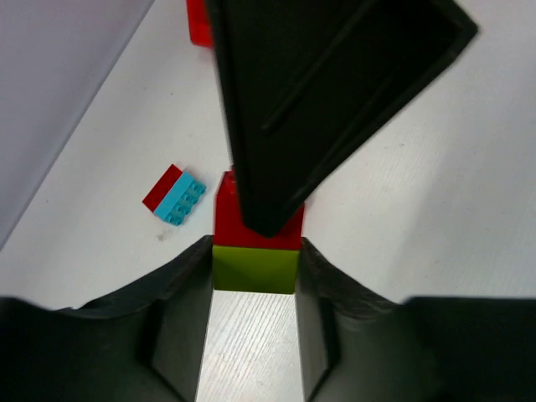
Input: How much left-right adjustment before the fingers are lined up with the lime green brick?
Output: 0.4 centimeters to the left, roughly.
